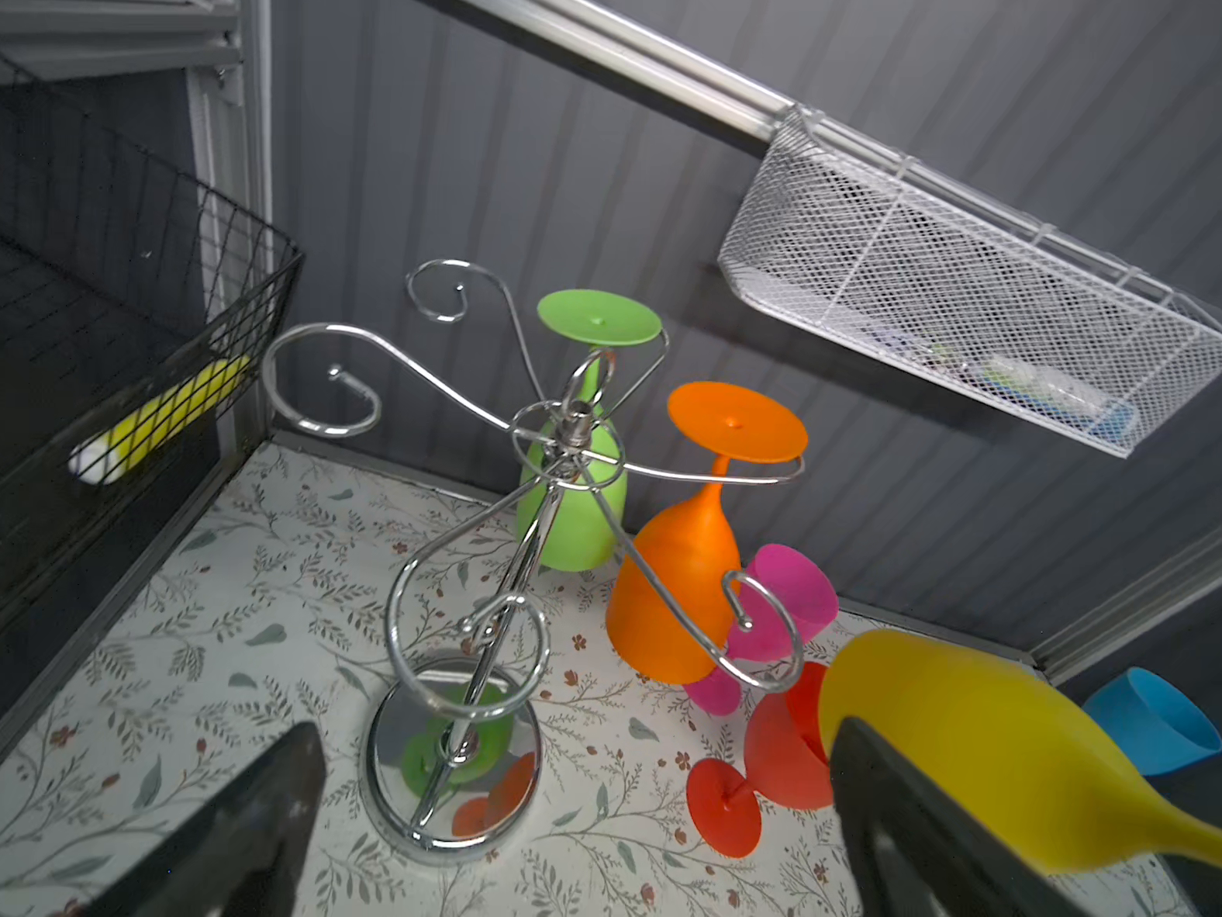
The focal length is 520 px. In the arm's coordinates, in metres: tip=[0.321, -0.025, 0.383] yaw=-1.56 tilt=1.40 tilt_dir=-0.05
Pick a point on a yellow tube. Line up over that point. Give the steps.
Yellow tube: pixel (112, 453)
Spot straight below the gripper: below the picture
Offset right in the picture ≈ -0.155 m
Offset up in the picture ≈ 0.112 m
Picture right, in the arm's axes = (cos(yaw), sin(yaw)) = (cos(-1.56), sin(-1.56)) = (0.011, -1.000)
Picture up, in the arm's axes = (-sin(yaw), cos(yaw)) = (1.000, 0.011)
Move = offset right × picture right + offset up × picture up = -0.155 × (0.011, -1.000) + 0.112 × (1.000, 0.011) = (0.110, 0.156) m
Target = tip + move = (0.321, -0.025) + (0.110, 0.156) = (0.431, 0.131) m
Distance to move = √(0.110² + 0.156²) = 0.191 m
Lined up already (within 0.02 m)? 0.191 ≥ 0.02, so no
